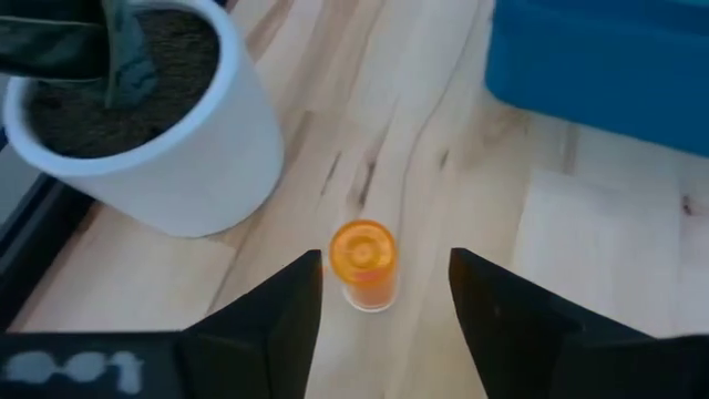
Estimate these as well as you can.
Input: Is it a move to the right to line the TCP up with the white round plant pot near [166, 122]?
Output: No.
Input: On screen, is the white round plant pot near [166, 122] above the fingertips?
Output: Yes.
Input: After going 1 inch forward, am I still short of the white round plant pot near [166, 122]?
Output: Yes.
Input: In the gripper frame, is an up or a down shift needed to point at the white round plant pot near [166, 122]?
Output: up
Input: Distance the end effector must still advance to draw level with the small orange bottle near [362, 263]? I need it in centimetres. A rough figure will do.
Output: 1
